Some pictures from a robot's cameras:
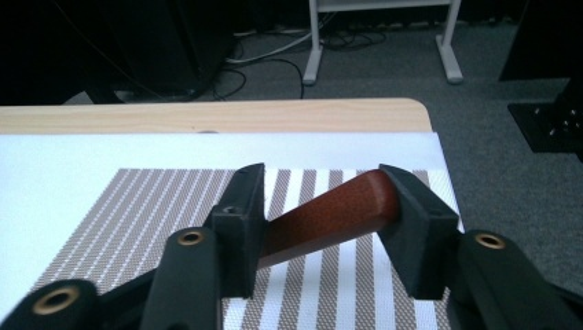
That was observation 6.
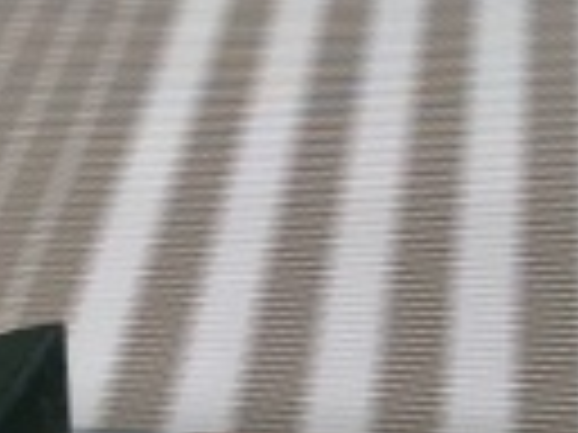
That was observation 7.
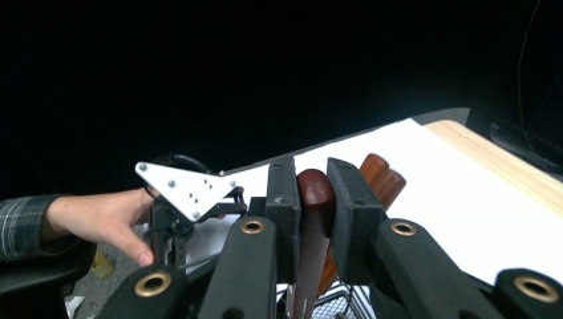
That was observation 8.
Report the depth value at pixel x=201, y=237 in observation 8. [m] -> 0.38 meters
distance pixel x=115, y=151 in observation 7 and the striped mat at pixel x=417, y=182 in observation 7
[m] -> 0.06 meters
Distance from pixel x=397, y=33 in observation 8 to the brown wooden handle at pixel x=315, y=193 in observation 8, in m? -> 1.20 meters
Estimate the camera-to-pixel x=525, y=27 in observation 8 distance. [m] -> 1.13 meters
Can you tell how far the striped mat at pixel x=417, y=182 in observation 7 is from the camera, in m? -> 0.19 meters
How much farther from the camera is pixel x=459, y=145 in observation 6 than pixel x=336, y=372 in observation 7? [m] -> 1.10 meters
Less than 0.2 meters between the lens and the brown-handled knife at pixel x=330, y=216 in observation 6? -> Yes
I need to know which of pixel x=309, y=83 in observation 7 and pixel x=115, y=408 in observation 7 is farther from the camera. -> Pixel x=309, y=83 in observation 7
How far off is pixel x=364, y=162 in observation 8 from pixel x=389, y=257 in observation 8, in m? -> 0.13 meters
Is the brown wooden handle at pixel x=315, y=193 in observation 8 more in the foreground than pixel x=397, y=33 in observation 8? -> Yes
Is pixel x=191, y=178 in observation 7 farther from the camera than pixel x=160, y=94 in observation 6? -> No
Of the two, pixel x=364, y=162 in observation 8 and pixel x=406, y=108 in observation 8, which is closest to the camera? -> Pixel x=364, y=162 in observation 8
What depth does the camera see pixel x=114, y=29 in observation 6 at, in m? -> 1.31 meters
